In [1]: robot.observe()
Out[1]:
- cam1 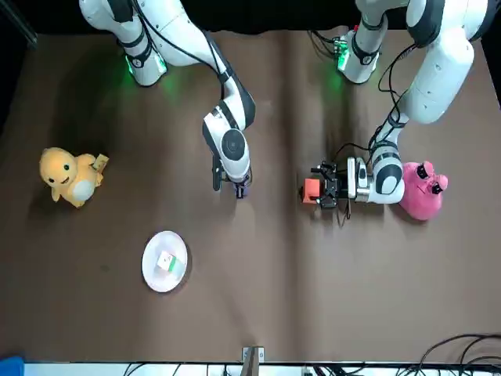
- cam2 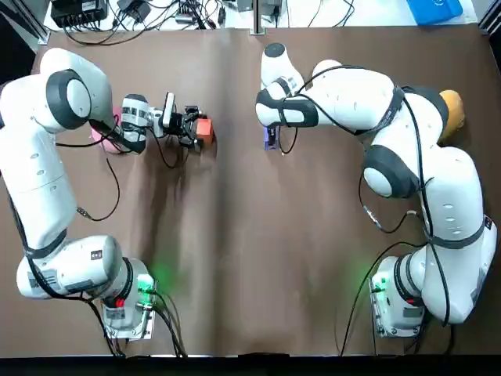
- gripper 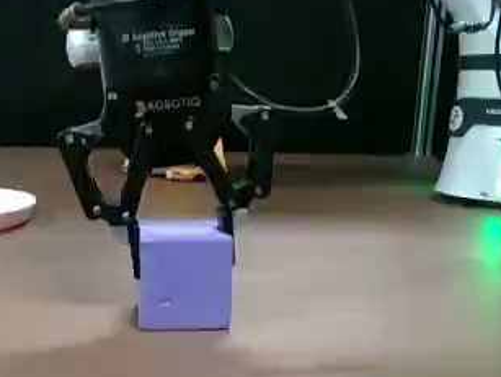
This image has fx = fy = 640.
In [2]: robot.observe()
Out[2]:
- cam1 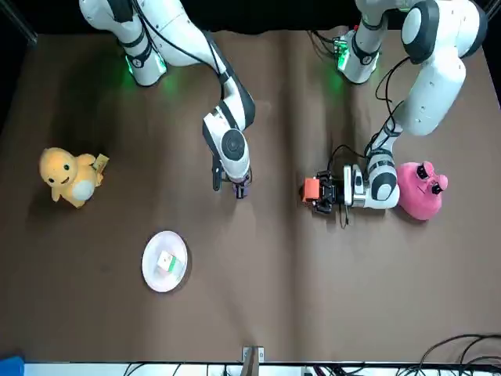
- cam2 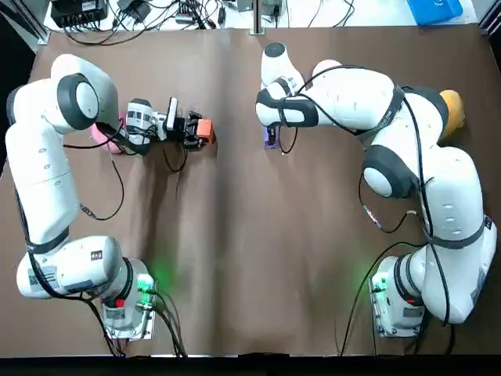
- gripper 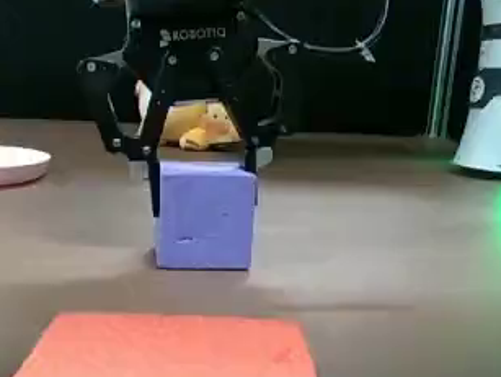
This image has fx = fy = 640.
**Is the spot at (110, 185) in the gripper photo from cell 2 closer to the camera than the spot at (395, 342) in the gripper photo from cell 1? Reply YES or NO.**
NO

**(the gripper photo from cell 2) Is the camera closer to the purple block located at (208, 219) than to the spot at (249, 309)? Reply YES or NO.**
NO

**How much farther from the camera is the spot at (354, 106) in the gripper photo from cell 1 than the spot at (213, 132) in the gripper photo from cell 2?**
553 millimeters

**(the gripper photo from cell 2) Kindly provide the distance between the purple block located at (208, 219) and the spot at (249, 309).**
77 millimeters

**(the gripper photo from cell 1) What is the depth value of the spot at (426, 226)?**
771 millimeters

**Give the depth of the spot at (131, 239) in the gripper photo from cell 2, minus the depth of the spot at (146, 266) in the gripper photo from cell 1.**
70 millimeters

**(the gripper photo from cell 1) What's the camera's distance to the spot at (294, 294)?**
492 millimeters

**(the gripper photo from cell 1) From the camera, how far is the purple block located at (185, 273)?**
398 millimeters

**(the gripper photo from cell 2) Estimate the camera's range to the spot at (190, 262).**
398 millimeters

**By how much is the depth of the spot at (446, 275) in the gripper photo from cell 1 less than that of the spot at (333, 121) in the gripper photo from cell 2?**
1035 millimeters

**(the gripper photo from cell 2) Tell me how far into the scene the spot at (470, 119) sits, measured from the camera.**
949 millimeters

